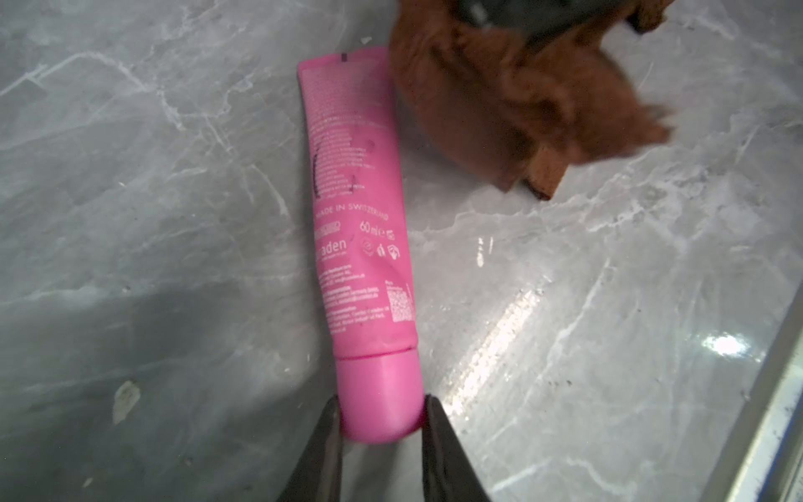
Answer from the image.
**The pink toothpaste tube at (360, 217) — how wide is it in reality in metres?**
about 0.036 metres

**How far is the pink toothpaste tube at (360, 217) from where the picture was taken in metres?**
about 0.103 metres

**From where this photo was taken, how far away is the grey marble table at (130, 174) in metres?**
about 0.119 metres

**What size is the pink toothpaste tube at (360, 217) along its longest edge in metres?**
about 0.149 metres

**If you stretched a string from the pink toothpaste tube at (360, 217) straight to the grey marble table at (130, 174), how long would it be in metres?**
about 0.102 metres

